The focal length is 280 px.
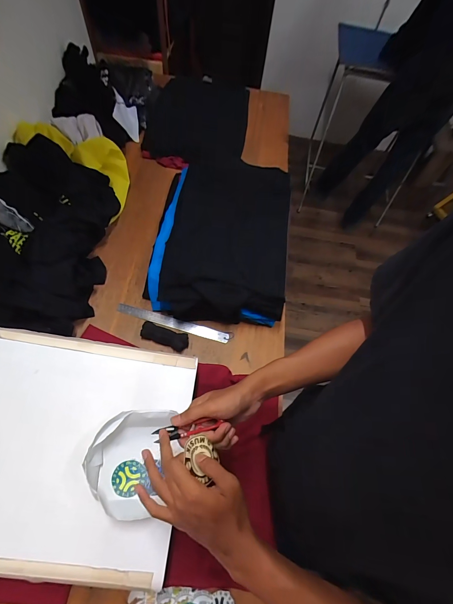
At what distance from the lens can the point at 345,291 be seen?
75.34 inches

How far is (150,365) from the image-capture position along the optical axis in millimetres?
549

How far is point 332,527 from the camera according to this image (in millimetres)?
293

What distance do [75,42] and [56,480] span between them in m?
1.461

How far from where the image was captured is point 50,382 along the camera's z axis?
19.87 inches

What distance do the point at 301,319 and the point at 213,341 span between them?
1.104 metres

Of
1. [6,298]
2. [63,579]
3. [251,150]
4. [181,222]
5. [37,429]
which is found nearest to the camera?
[63,579]

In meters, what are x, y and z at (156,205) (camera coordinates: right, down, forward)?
(-0.244, -0.316, 1.039)

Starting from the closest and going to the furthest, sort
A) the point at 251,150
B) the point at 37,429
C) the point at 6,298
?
the point at 37,429
the point at 6,298
the point at 251,150

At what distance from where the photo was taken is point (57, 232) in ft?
2.480

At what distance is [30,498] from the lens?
401 millimetres

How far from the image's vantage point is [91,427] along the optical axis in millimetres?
471

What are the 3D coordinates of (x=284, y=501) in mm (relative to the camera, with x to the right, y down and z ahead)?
(95, 323, 399)

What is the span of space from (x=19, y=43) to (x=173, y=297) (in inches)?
42.74

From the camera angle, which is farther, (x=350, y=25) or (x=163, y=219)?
(x=350, y=25)

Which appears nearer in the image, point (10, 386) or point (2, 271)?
point (10, 386)

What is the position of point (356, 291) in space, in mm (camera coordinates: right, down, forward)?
(863, -38, 1915)

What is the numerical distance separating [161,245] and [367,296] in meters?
1.567

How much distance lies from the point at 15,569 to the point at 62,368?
0.321 m

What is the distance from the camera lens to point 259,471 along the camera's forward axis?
1.949 ft

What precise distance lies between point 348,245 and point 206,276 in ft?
5.752

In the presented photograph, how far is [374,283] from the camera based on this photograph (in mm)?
432

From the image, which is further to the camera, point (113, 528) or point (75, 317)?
point (75, 317)
